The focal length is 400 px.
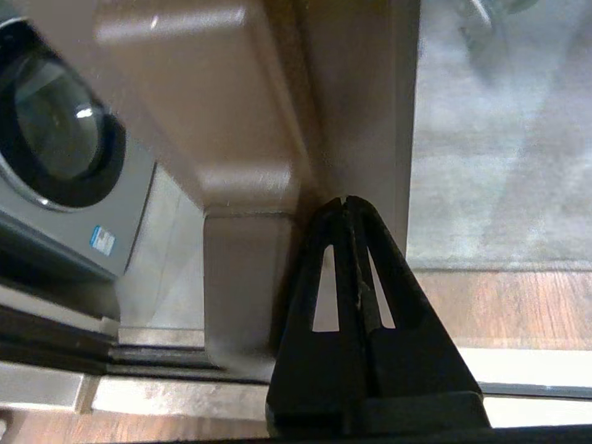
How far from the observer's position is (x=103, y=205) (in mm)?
1265

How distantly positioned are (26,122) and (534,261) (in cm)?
141.4

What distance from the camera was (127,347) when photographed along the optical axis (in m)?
1.287

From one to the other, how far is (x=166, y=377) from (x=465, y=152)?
1.193 m

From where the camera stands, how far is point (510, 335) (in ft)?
3.420

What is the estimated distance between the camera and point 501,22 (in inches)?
56.99

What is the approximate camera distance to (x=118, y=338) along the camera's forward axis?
1.318m

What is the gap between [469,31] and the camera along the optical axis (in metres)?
1.445

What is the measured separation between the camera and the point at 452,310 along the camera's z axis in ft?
3.618

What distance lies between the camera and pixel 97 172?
121.5 centimetres

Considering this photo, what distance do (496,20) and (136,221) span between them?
4.955 ft

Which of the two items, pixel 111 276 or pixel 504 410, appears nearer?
pixel 504 410

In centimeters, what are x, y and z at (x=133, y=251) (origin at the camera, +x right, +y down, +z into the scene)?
(-58.5, 10.6, 144.6)

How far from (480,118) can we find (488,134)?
0.075 m

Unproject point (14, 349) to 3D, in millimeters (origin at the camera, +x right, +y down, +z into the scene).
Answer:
(-669, 305, 956)

